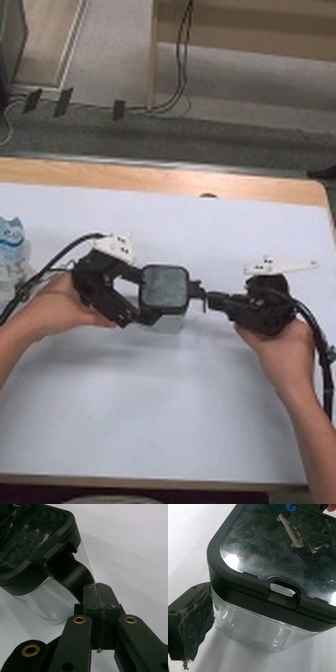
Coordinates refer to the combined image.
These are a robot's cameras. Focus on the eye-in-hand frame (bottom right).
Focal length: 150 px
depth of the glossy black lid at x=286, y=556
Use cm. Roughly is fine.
That's 7 cm.
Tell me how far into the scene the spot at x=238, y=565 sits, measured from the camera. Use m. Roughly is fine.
About 0.06 m.
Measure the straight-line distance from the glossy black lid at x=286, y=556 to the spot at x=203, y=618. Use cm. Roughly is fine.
About 6 cm, straight-line.
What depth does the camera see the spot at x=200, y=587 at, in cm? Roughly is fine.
That's 9 cm.
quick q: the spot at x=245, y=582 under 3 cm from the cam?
Nope
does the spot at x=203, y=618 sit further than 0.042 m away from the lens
Yep
